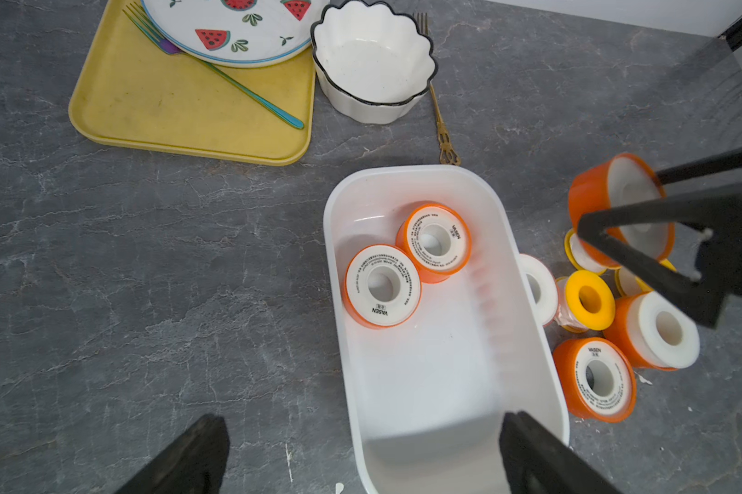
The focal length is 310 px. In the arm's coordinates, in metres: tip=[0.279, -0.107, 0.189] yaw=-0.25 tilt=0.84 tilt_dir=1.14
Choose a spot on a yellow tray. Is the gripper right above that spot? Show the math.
Yellow tray: at (149, 101)
Spot straight below the gripper: (320, 390)
Gap right in the image ~ -0.185 m
Gap up in the image ~ 0.257 m
Image right, in the arm's axes = (cos(yaw), sin(yaw)) = (cos(-0.25), sin(-0.25)) = (0.969, -0.247)
Image up, in the arm's axes = (-sin(yaw), cos(yaw)) = (0.247, 0.969)
Move = gap right * image right + gap up * image up = -0.185 * (0.969, -0.247) + 0.257 * (0.247, 0.969) = (-0.116, 0.295) m
Target = tip + move = (0.279, -0.107) + (-0.116, 0.295) = (0.163, 0.188) m
Distance to move = sqrt((-0.116)**2 + 0.295**2) = 0.317 m
Lined up (within 0.02 m)? 0.317 >= 0.02, so no
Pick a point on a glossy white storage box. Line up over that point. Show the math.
Glossy white storage box: at (437, 373)
Spot straight below the gripper: (320, 390)
Gap right in the image ~ 0.106 m
Gap up in the image ~ 0.013 m
Image right, in the arm's axes = (cos(yaw), sin(yaw)) = (cos(-0.25), sin(-0.25)) = (0.969, -0.247)
Image up, in the arm's axes = (-sin(yaw), cos(yaw)) = (0.247, 0.969)
Move = gap right * image right + gap up * image up = 0.106 * (0.969, -0.247) + 0.013 * (0.247, 0.969) = (0.106, -0.014) m
Target = tip + move = (0.279, -0.107) + (0.106, -0.014) = (0.385, -0.121) m
Distance to move = sqrt(0.106**2 + (-0.014)**2) = 0.107 m
Already lined up (within 0.02 m)? 0.107 >= 0.02, so no
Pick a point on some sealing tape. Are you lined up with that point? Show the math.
Sealing tape: at (434, 233)
Spot straight below the gripper: (320, 390)
Gap right in the image ~ 0.107 m
Gap up in the image ~ 0.137 m
Image right, in the arm's axes = (cos(yaw), sin(yaw)) = (cos(-0.25), sin(-0.25)) = (0.969, -0.247)
Image up, in the arm's axes = (-sin(yaw), cos(yaw)) = (0.247, 0.969)
Move = gap right * image right + gap up * image up = 0.107 * (0.969, -0.247) + 0.137 * (0.247, 0.969) = (0.138, 0.106) m
Target = tip + move = (0.279, -0.107) + (0.138, 0.106) = (0.417, -0.001) m
Distance to move = sqrt(0.138**2 + 0.106**2) = 0.174 m
Lined up (within 0.02 m)? 0.174 >= 0.02, so no
